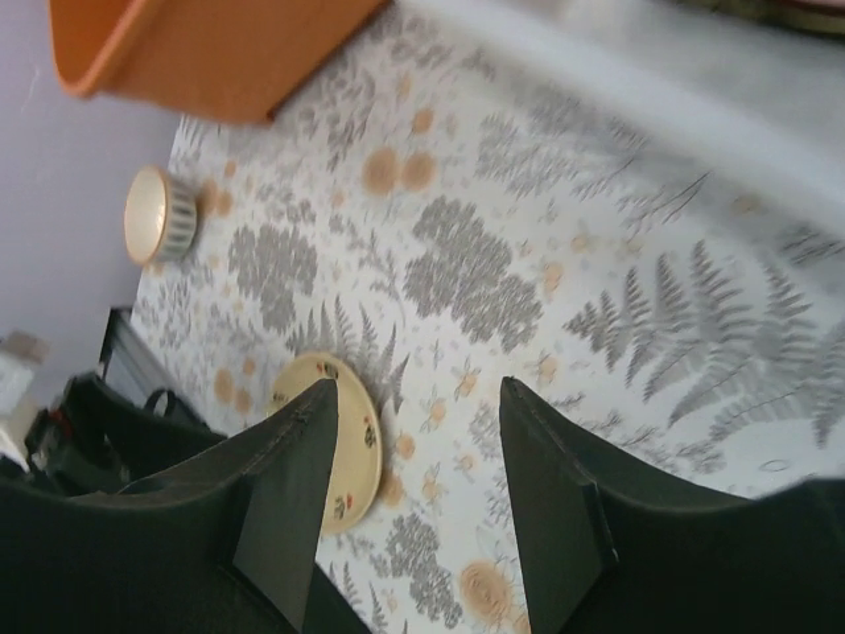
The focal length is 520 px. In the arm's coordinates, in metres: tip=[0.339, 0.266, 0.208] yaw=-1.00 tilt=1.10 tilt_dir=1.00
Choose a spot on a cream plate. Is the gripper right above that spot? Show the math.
Cream plate: pixel (357, 468)
Going straight down, the gripper lands at: (632, 375)
Error right in the image ≈ -0.226 m
Error up in the image ≈ -0.080 m
Image right, in the arm's axes = (cos(yaw), sin(yaw)) = (cos(-1.00), sin(-1.00)) = (0.540, -0.841)
Image up, in the arm's axes = (-sin(yaw), cos(yaw)) = (0.841, 0.540)
Move = error right × image right + error up × image up = -0.226 × (0.540, -0.841) + (-0.080) × (0.841, 0.540) = (-0.189, 0.147) m
Goal = tip + move = (0.339, 0.266) + (-0.189, 0.147) = (0.150, 0.413) m
Distance to move = √((-0.189)² + 0.147²) = 0.239 m
Lined up (within 0.02 m)? 0.239 ≥ 0.02, so no
